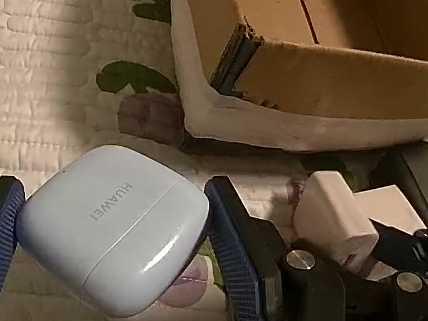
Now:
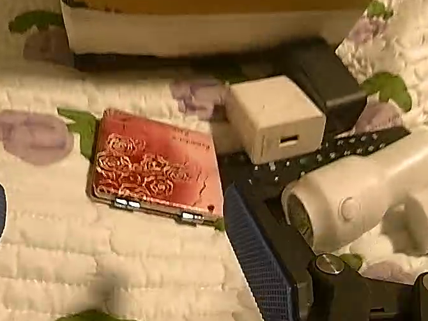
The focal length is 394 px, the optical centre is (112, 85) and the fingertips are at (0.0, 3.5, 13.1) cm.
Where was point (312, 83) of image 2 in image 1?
[422, 195]
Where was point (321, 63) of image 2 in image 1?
out of view
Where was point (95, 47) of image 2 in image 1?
[221, 134]
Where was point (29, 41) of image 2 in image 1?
[123, 106]
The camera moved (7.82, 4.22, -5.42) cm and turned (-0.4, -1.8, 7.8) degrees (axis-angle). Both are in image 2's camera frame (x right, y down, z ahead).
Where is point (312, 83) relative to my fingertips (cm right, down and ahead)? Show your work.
In image 1: (422, 195)
Lens distortion: too large to triangulate
Depth by eye: about 23.0 cm
Right of the camera: about 12.8 cm
Down from the camera: about -0.2 cm
Offset = (right, down, depth) - fingertips = (12.8, -0.2, 23.0) - (0.0, 3.5, 13.1) = (12.8, -3.7, 9.9) cm
Between the fingers? no
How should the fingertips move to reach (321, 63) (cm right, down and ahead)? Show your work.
In image 1: out of view, so can't triangulate
Depth by eye: about 23.9 cm
Right of the camera: about 14.1 cm
Down from the camera: about -1.5 cm
Offset = (right, down, depth) - fingertips = (14.1, -1.5, 23.9) - (0.0, 3.5, 13.1) = (14.1, -5.0, 10.8) cm
Between the fingers? no
